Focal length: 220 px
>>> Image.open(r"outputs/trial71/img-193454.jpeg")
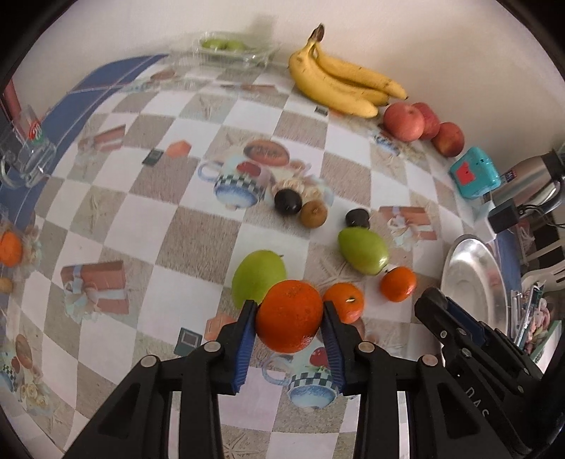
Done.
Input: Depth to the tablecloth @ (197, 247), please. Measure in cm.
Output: Around 18.2 centimetres
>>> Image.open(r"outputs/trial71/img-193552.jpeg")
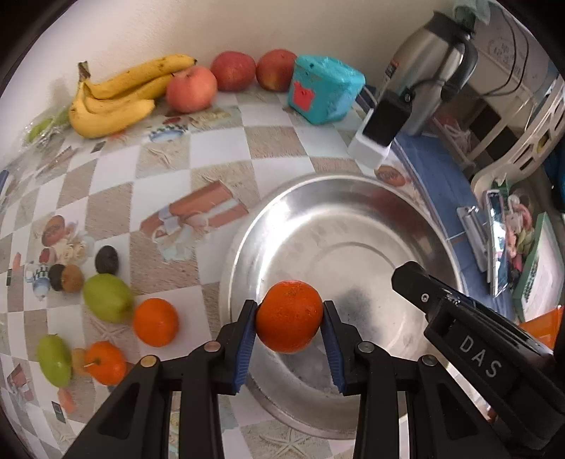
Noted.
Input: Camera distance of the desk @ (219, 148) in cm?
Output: Around 21.7 centimetres
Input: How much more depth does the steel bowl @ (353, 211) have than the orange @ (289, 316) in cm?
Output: Around 11.1 centimetres
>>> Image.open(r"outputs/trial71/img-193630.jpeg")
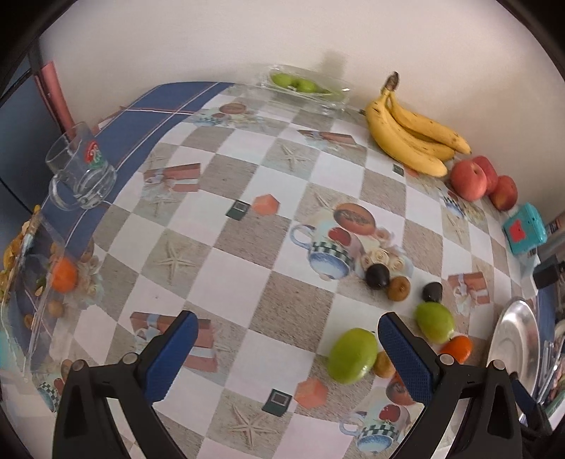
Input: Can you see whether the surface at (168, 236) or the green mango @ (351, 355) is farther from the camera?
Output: The surface at (168, 236)
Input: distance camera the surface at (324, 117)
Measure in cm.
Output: Around 33.4 centimetres
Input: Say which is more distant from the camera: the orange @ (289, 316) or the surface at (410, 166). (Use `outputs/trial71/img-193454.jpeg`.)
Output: The surface at (410, 166)
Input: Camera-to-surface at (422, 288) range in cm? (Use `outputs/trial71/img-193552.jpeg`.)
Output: Around 10.9 centimetres
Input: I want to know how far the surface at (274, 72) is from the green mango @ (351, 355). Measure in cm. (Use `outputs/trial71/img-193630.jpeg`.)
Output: Around 48.2 centimetres
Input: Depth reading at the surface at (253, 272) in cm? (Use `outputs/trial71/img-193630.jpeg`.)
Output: Around 21.0 centimetres
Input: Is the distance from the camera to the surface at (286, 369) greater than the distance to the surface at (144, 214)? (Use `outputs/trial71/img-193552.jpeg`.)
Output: No
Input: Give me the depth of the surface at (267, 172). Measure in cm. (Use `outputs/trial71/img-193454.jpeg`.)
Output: Around 22.3 centimetres
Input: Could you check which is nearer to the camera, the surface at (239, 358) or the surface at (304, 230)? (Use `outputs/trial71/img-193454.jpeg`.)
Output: The surface at (239, 358)
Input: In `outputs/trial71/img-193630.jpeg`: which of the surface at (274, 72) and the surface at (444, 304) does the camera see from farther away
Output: The surface at (274, 72)
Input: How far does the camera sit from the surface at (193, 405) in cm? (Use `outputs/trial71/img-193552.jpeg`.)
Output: Around 4.6 centimetres
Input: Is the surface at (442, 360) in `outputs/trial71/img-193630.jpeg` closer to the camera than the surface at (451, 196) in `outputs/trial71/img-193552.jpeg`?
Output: Yes
